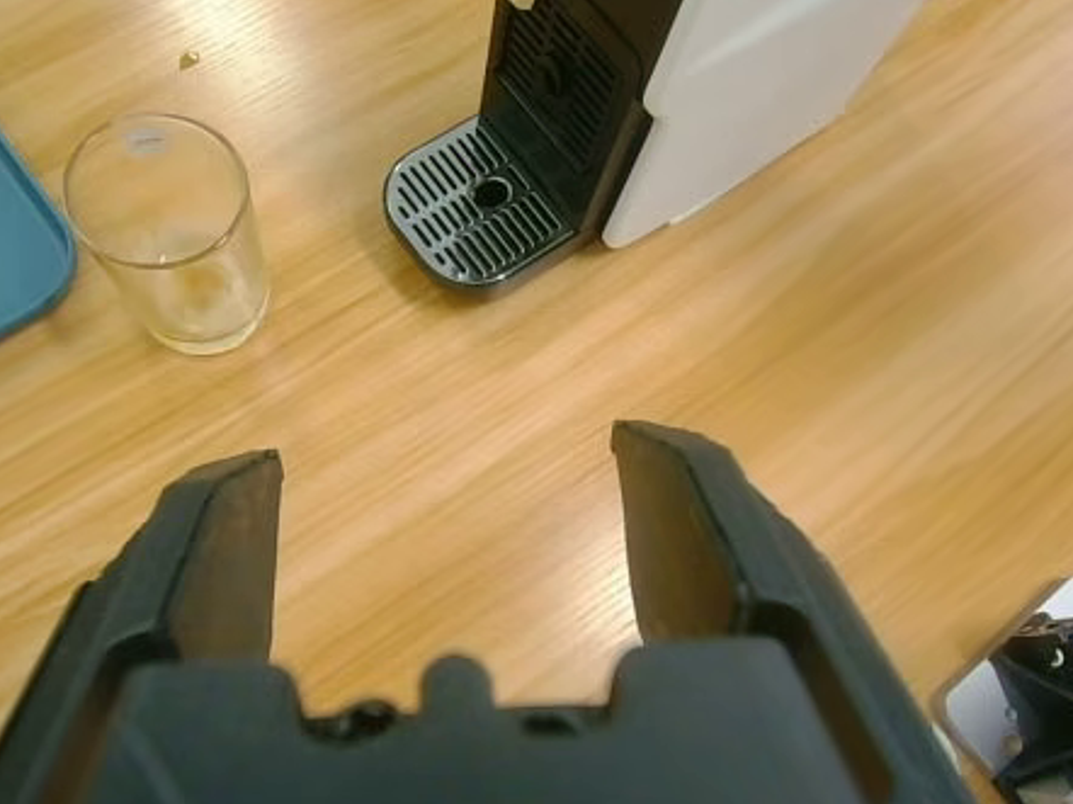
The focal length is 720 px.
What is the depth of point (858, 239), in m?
0.40
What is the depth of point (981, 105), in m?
0.43
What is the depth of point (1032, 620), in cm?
34.4
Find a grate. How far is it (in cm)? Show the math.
Position in the image: (474, 214)
Edges: (425, 146), (515, 272)
Size in the image = √((515 − 425)² + (272 − 146)²) = 155 px
Physical size ≈ 8.2 cm
Distance from the camera = focal length × physical size ÷ size in the image = 720 × 8.2 ÷ 155 = 38.1 cm
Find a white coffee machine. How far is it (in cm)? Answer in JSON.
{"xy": [685, 25], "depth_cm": 24.2}
